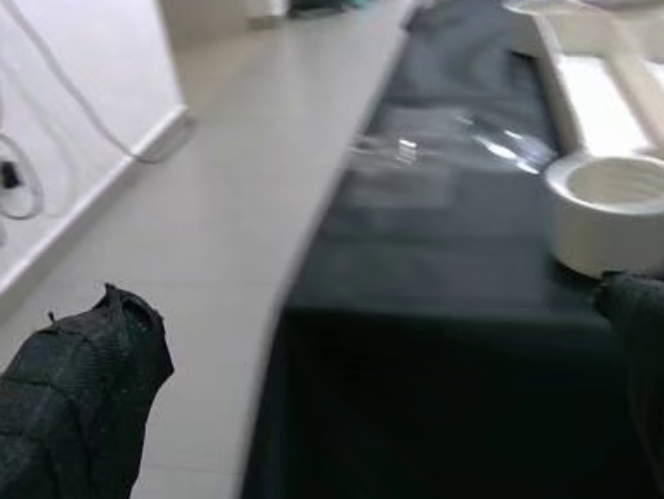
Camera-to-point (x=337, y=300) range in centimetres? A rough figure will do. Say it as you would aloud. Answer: thirty-one centimetres
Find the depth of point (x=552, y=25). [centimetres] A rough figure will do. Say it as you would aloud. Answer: fifty-five centimetres
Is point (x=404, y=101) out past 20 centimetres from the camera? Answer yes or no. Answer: yes
